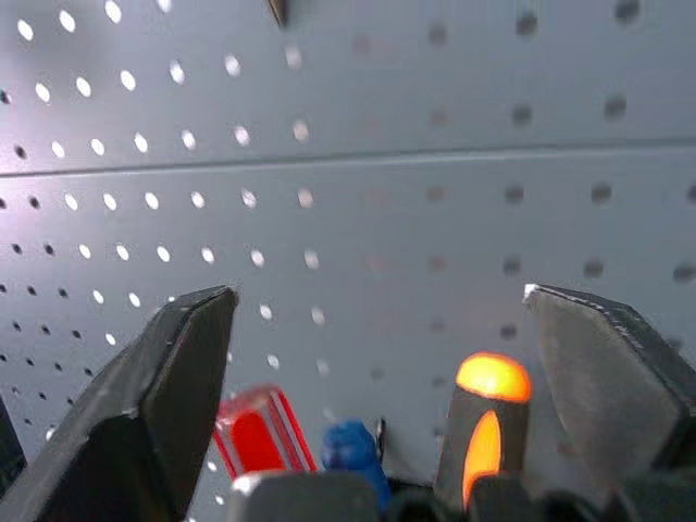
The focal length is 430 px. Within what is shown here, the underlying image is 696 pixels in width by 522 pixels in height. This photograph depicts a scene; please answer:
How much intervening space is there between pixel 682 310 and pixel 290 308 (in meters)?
0.13

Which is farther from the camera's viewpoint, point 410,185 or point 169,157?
point 169,157

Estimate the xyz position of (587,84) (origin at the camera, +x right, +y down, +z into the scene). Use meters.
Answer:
(0.067, -0.050, 0.118)

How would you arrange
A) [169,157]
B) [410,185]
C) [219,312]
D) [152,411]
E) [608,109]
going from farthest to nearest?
[169,157], [410,185], [608,109], [219,312], [152,411]

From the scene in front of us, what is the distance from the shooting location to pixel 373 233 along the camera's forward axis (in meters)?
0.15

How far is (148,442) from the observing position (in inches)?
2.46

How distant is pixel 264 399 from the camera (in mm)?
127

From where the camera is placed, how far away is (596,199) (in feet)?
0.41

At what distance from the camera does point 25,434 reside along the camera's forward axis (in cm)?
26.3

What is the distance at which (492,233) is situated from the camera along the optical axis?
0.14m

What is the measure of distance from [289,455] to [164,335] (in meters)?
0.07

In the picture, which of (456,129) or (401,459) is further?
(401,459)

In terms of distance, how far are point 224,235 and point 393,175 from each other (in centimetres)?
7.4

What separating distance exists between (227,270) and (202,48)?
0.278ft

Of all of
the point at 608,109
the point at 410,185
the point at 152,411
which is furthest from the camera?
the point at 410,185

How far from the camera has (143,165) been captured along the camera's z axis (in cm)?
17.5

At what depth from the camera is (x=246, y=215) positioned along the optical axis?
16.8 cm

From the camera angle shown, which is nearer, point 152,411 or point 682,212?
point 152,411

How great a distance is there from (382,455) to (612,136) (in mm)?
146

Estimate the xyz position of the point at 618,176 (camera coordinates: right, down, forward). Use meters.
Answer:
(0.078, -0.025, 0.122)

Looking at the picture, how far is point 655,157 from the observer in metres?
0.12

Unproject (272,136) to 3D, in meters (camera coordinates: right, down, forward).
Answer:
(-0.027, -0.046, 0.154)
